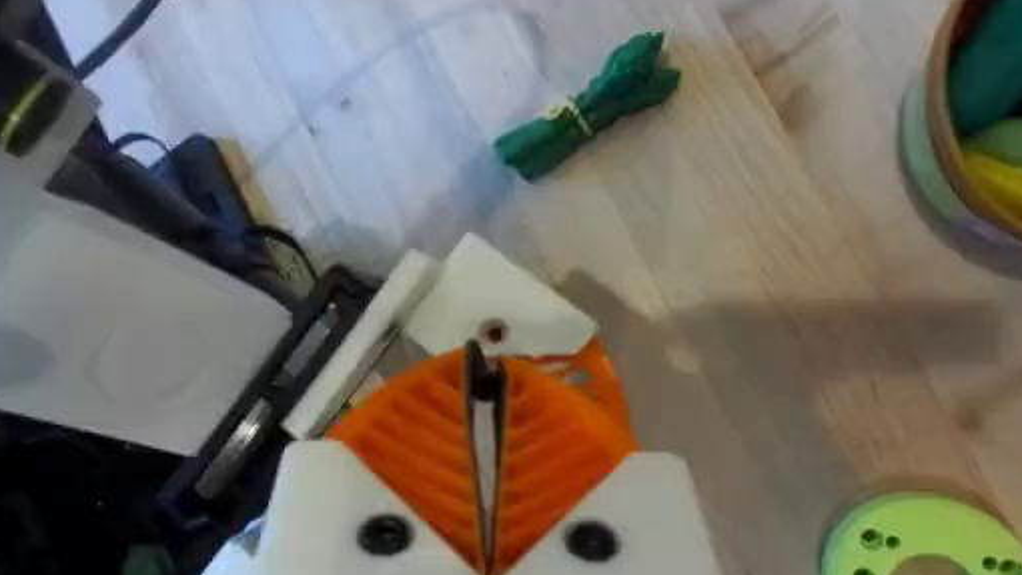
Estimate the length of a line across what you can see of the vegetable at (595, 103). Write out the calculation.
True span ≈ 9.6 cm
Edge pixels: (506, 163), (664, 57)
Apparent span = √((664 - 506)² + (163 - 57)²) = 190 px
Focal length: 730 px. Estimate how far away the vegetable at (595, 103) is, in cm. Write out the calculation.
Depth = focal length × true span / apparent span = 730 × 9.6 / 190 = 36.9 cm
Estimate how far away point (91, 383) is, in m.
0.202
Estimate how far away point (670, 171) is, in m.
0.382
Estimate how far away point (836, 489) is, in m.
0.366
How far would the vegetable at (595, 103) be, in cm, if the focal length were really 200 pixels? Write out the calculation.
Depth = focal length × true span / apparent span = 200 × 9.6 / 190 = 10.1 cm
